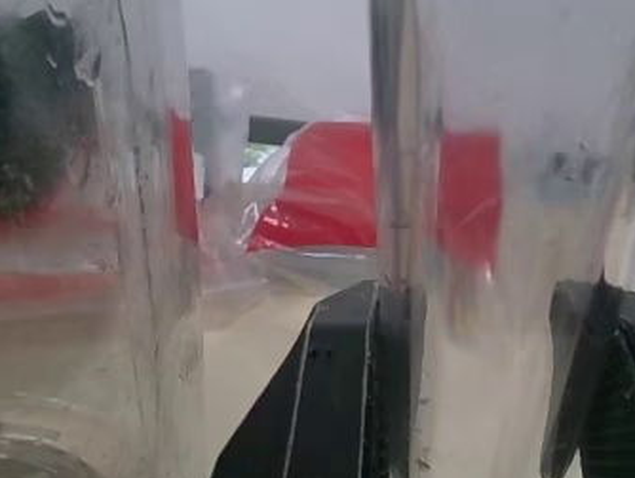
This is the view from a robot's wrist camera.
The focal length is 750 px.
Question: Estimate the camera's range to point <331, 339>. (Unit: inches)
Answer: Roughly 2.9 inches from the viewpoint.

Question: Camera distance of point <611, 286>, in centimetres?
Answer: I'd say 6.9 centimetres.

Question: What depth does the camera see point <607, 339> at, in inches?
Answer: Approximately 2.9 inches.

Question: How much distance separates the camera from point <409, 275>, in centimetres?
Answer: Close to 7.2 centimetres.

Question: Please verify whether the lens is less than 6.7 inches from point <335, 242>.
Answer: no

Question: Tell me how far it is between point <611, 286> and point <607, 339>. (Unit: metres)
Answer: About 0.007 metres apart.

